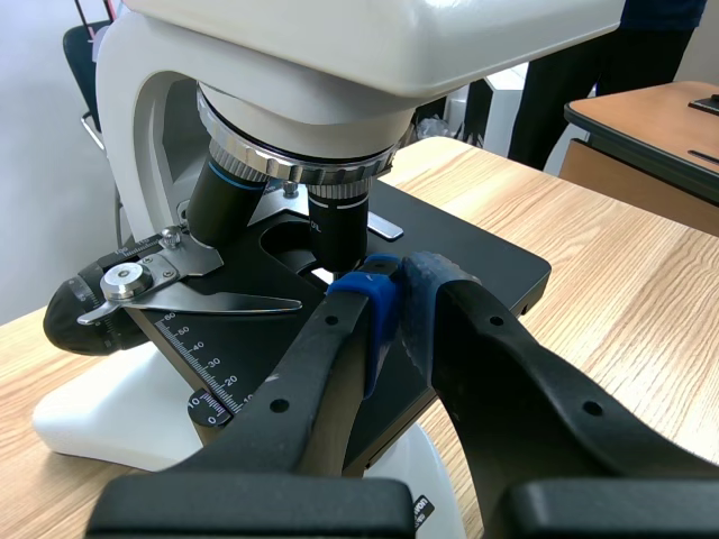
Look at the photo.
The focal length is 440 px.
Check whether the distance from the camera to the surface at [591, 125] is below 40 centimeters. Answer yes or no. Answer: No.
the surface at [320, 184] vs the surface at [484, 245], which is further away Answer: The surface at [484, 245].
closest to cam between the surface at [382, 401] and the surface at [699, 384]? Answer: The surface at [382, 401].
the depth at the surface at [391, 55] in centimeters? Answer: 8.0 centimeters.
camera to the surface at [582, 224] distance pls
I need it in centimeters. Answer: 55.0 centimeters.
